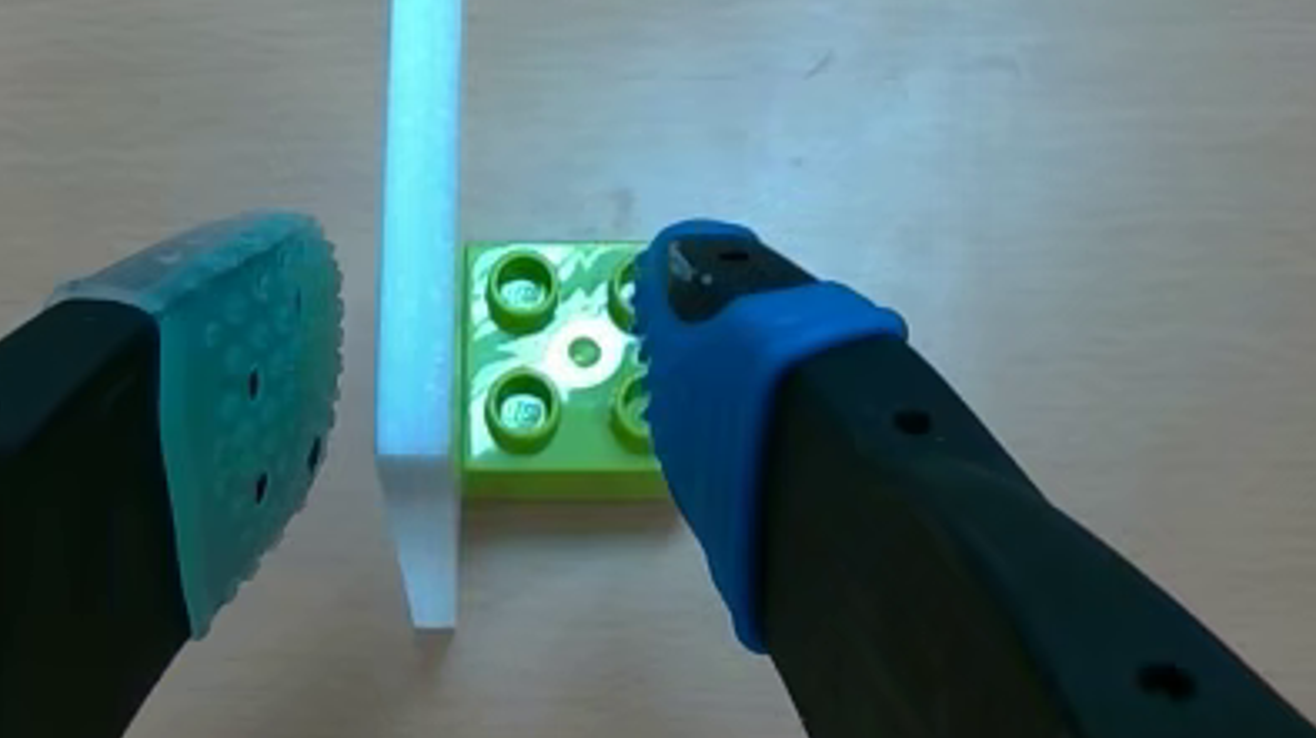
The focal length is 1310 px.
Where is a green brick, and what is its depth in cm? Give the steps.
Position in the image: (556, 392)
Edge pixels: (561, 245), (561, 499)
Size in pixels = 499 - 245 = 254 px
Real size ≈ 3.4 cm
Depth = focal length × real size / size in pixels = 1310 × 3.4 / 254 = 17.5 cm
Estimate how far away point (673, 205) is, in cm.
20.2
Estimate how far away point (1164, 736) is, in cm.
6.0
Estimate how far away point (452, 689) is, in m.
0.175
